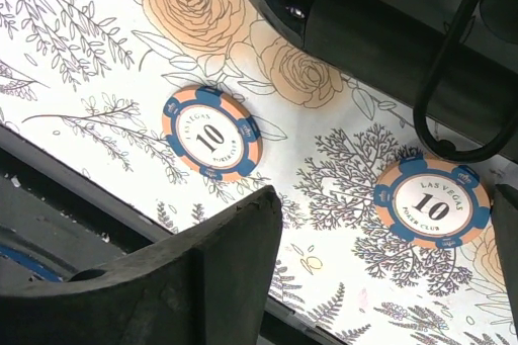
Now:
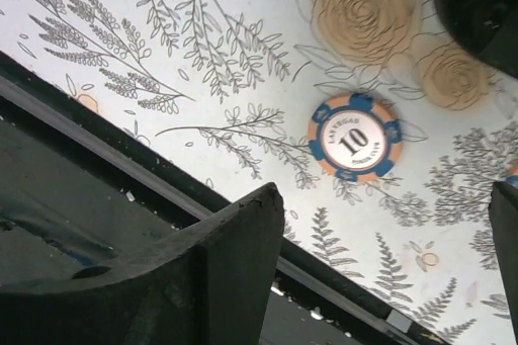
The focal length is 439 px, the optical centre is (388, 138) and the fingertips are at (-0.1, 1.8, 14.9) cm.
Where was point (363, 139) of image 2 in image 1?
[219, 136]
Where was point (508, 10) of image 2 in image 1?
out of view
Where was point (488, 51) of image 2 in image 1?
[308, 43]
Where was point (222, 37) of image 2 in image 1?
[57, 20]
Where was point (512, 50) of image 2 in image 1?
[335, 43]
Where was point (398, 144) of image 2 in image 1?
[255, 143]
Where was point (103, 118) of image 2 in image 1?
out of view
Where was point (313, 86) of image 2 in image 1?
[160, 76]
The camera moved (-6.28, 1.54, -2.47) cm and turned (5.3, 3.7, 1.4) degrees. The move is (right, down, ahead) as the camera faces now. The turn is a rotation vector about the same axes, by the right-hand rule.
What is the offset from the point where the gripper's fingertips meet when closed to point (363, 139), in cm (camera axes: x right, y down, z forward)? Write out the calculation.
Same point in image 1: (219, 136)
Lens distortion: small
With the camera's turn undone = (219, 136) rotated by (-5.3, -3.7, -1.4) degrees = (185, 182)
Parallax in x = 185 − 363 = -178 px
Pixels from centre = 185 − 388 = -203 px
Depth = (focal length × move right − pixels from centre × move ahead) ÷ parallax = (439 × (-6.28) − (-203) × (-2.47)) ÷ (-178) = (-2756.92 − 501.41) ÷ (-178) = -3258.33 ÷ (-178) = 18.3 cm
Right of the camera = (x − centre x) × depth ÷ focal length = (363 − 388) × 18.3 ÷ 439 = -1.0 cm
Down from the camera = (y − centre y) × depth ÷ focal length = (139 − 138) × 18.3 ÷ 439 = 0.0 cm
From the fingertips = (right, down, depth) − fingertips = (-1.0, 0.0, 18.3) − (-0.1, 1.8, 14.9) = (-0.9, -1.8, 3.4) cm
If I closed now, would that point be between the fingertips? no
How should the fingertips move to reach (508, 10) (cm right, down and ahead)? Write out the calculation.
Same point in image 1: out of view, so can't triangulate
Depth ≈ 13.3 cm
Right of the camera = (x − centre x) × depth ÷ focal length = (508 − 388) × 13.3 ÷ 439 = 3.6 cm
Down from the camera = (y − centre y) × depth ÷ focal length = (10 − 138) × 13.3 ÷ 439 = -3.9 cm
From the fingertips = (right, down, depth) − fingertips = (3.6, -3.9, 13.3) − (-0.1, 1.8, 14.9) = (3.7, -5.7, -1.6) cm
If I closed now, would that point be between the fingertips? no
